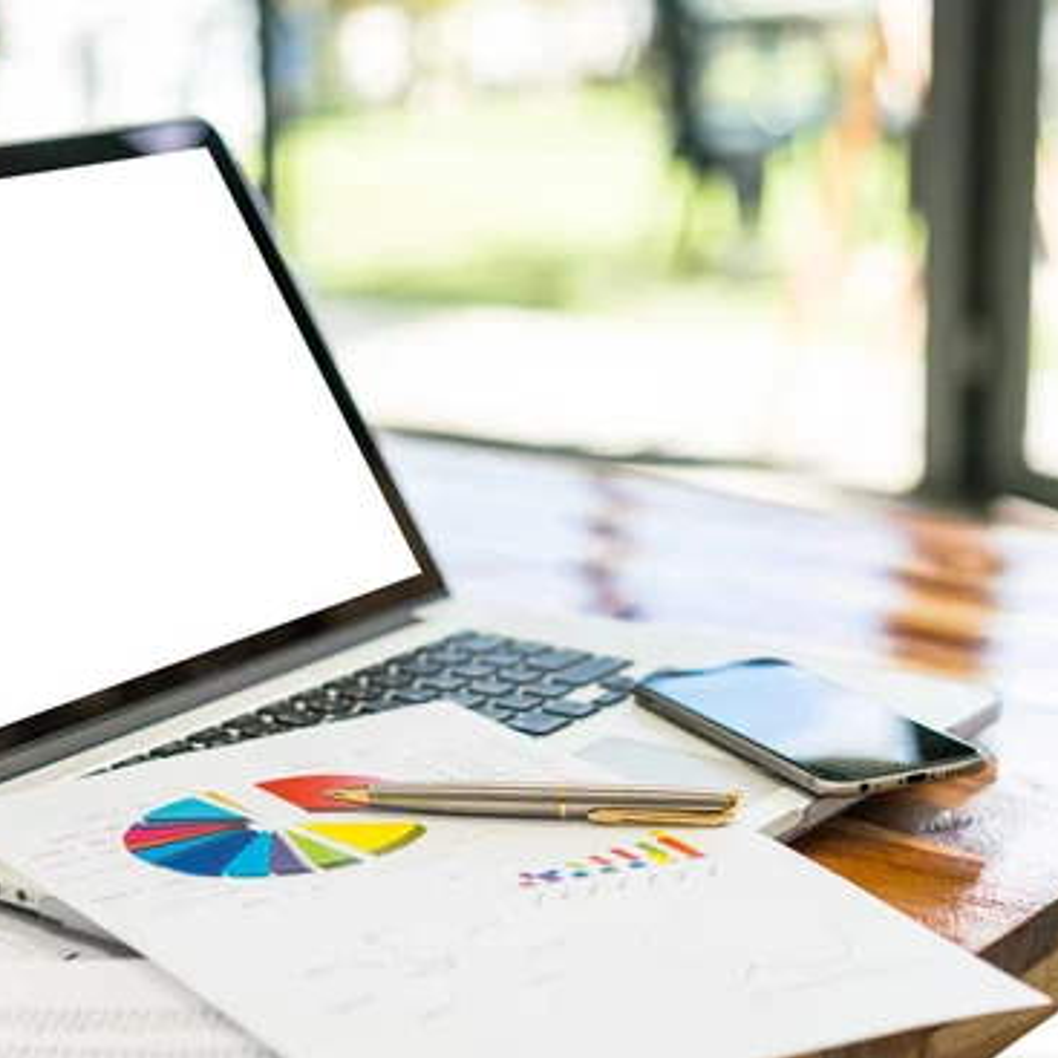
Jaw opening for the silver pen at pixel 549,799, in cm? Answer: 1.0 cm
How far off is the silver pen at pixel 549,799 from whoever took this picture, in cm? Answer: 102.1 cm
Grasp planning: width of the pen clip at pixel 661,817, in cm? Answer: 0.3 cm
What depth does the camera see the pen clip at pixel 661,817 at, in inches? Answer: 40.0 in
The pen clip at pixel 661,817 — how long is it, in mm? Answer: 43 mm
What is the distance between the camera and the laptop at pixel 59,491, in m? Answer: 1.168 m
